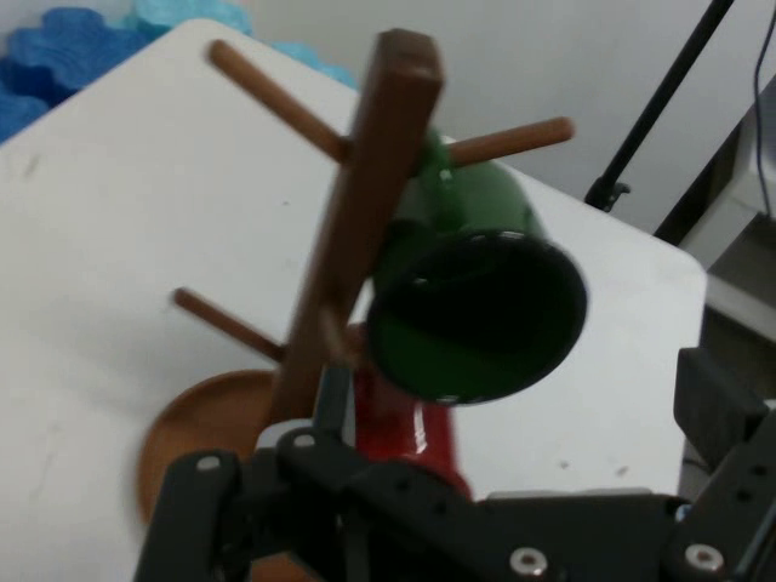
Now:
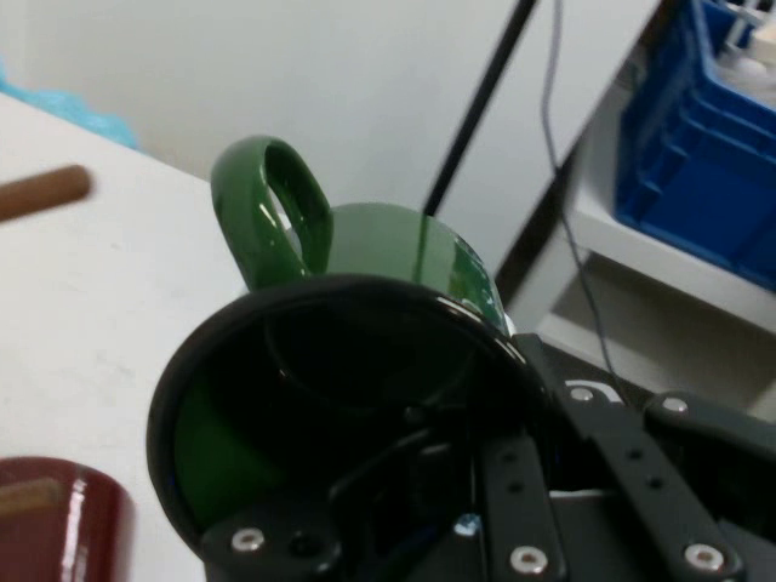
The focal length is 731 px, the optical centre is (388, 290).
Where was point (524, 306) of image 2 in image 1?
hidden
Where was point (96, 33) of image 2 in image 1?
out of view
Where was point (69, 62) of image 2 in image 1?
[290, 14]
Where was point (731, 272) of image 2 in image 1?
out of view
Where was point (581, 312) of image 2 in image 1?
[743, 276]
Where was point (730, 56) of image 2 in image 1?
out of view
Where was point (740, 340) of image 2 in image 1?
out of view
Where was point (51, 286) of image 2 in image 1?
hidden
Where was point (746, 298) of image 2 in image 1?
out of view
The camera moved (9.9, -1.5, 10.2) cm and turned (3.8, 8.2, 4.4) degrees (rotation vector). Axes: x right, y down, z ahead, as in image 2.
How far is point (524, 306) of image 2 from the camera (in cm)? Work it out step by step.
Match in image 1: hidden, so can't triangulate
Estimated depth: about 120.3 cm
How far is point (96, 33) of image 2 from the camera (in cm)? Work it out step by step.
Match in image 1: out of view, so can't triangulate
Estimated depth: about 100.0 cm
